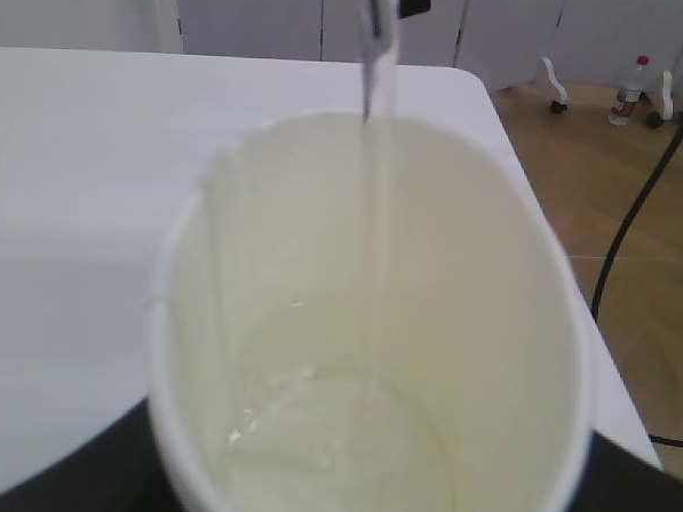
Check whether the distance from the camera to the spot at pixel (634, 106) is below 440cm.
yes
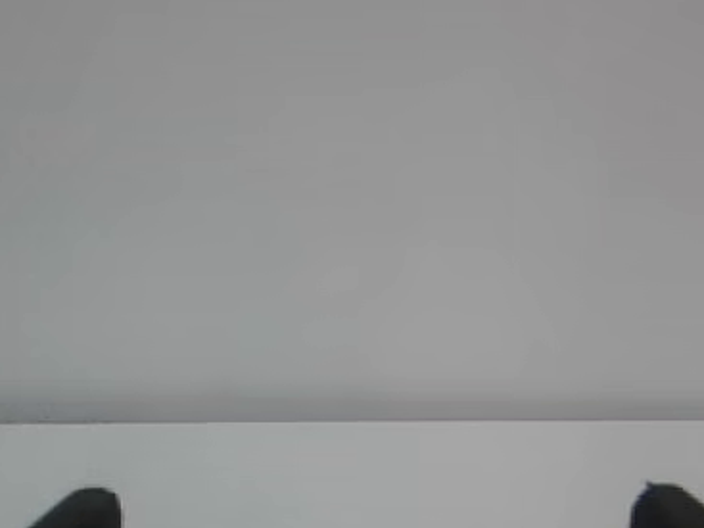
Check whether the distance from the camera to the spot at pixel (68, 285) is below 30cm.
no
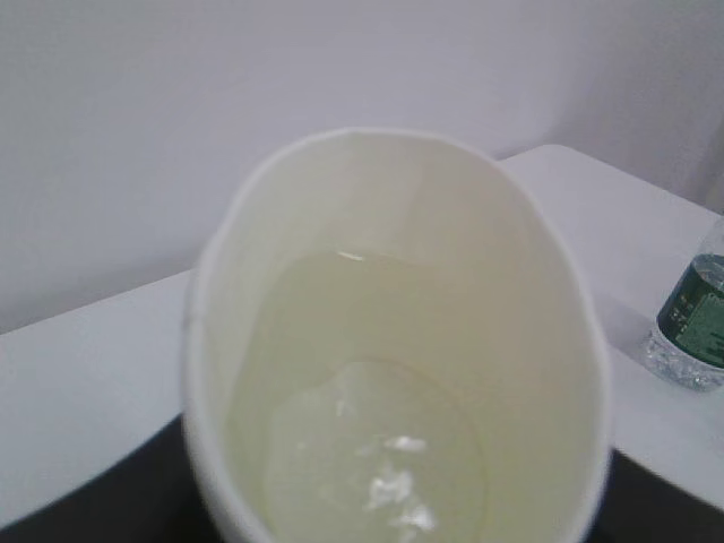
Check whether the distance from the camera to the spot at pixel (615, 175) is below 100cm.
yes
